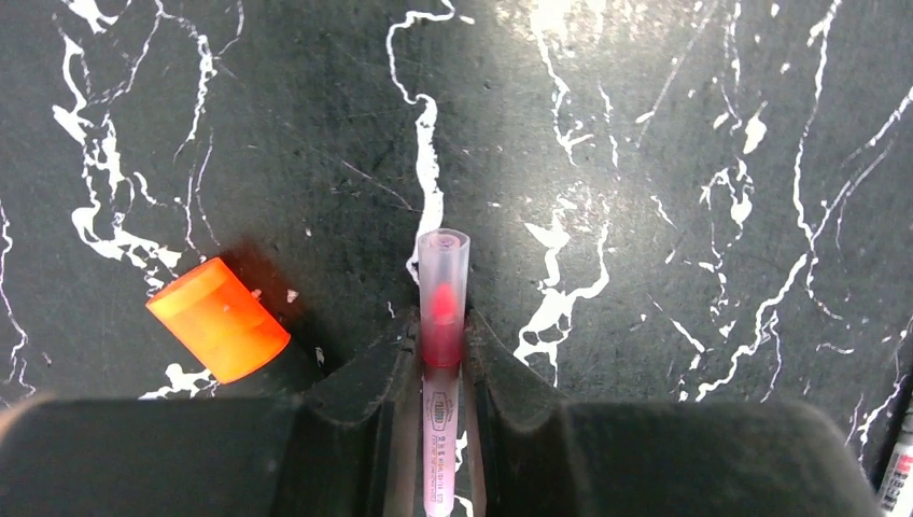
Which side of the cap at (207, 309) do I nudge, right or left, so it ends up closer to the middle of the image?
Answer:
left
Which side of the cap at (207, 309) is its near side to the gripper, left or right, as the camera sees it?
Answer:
right
